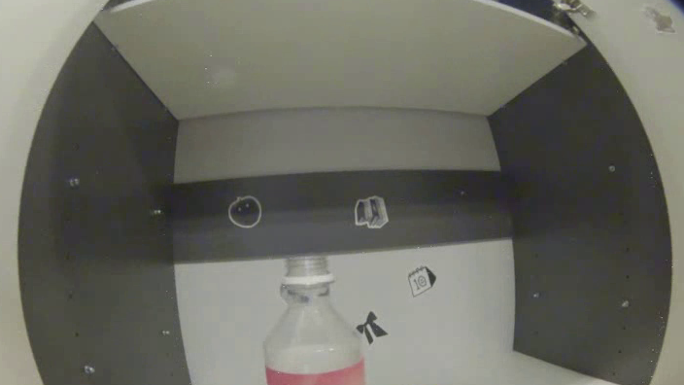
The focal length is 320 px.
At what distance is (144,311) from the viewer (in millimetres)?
246

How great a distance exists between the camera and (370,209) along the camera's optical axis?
0.422 m

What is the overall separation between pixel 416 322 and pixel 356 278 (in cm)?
11.5

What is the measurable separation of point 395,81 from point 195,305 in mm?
433

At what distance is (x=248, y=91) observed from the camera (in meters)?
0.388

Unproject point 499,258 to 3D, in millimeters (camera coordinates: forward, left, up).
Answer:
(439, -253, -107)

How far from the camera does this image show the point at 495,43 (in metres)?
0.302

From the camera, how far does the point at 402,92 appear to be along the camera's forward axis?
42.9 centimetres

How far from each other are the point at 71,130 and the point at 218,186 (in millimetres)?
240

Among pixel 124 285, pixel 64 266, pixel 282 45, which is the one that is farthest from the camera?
pixel 282 45

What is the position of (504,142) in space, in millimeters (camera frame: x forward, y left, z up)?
(471, -274, 106)

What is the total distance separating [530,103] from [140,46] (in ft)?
1.687

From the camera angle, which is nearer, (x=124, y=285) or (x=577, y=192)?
(x=124, y=285)

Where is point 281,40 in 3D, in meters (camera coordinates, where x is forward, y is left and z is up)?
(0.296, 0.060, 0.190)

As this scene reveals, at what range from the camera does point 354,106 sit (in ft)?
1.507

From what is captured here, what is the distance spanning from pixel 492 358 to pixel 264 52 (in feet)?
1.913

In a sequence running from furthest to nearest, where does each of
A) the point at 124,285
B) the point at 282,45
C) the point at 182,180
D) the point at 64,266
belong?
the point at 182,180, the point at 282,45, the point at 124,285, the point at 64,266

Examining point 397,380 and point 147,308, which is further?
point 397,380

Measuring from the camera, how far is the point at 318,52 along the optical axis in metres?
0.325

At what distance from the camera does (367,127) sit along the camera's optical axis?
1.495 ft

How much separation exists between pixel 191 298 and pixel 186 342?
0.072 metres

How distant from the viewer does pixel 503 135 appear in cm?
47.2

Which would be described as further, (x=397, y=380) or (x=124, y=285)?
(x=397, y=380)
